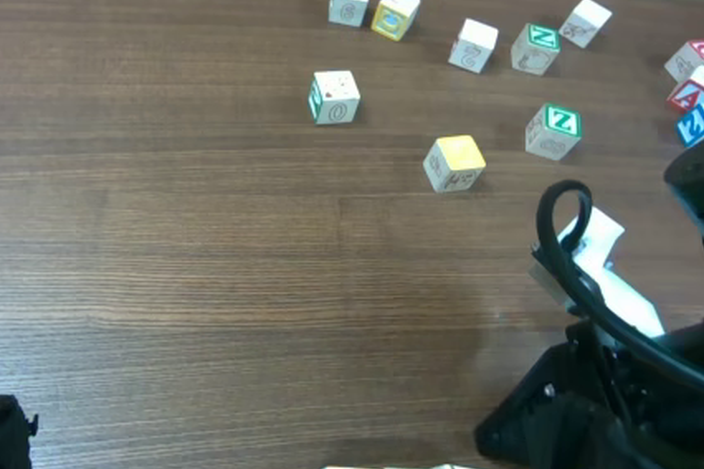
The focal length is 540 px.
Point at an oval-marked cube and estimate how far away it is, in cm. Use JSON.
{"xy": [554, 127], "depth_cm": 42.4}
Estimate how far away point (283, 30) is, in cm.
47.8
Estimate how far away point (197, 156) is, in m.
0.396
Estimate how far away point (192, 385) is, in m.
0.313
